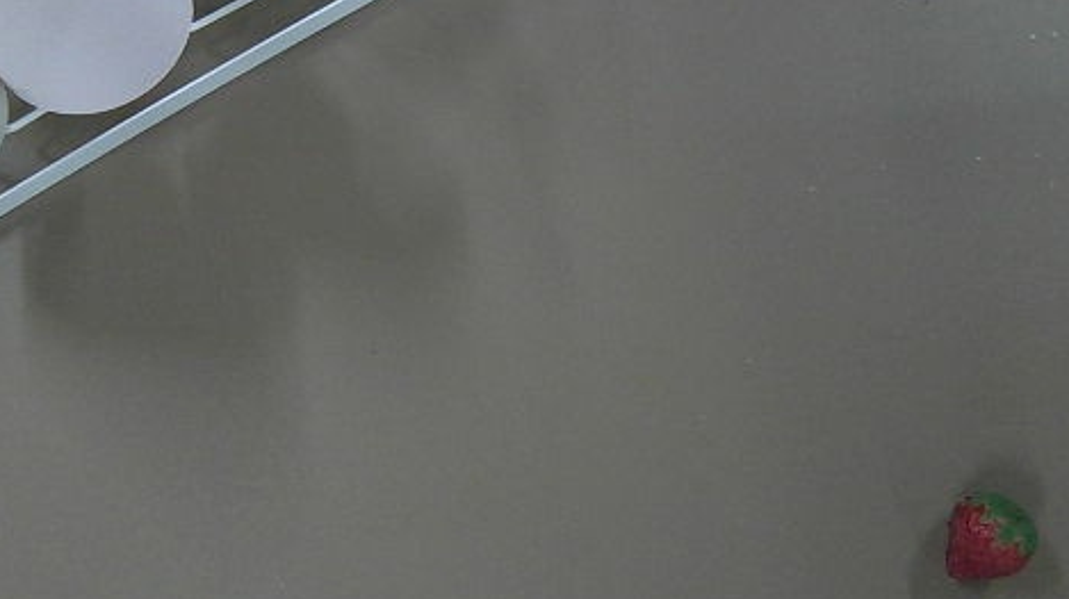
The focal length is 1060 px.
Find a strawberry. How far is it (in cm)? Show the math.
Location: (990, 531)
Edge pixels: (991, 493), (991, 577)
Apparent size = 577 - 493 = 84 px
Physical size ≈ 3.1 cm
Distance from the camera = focal length × physical size / apparent size = 1060 × 3.1 / 84 = 39.1 cm
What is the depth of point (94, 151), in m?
0.455
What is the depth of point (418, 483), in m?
0.429
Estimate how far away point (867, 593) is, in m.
0.420
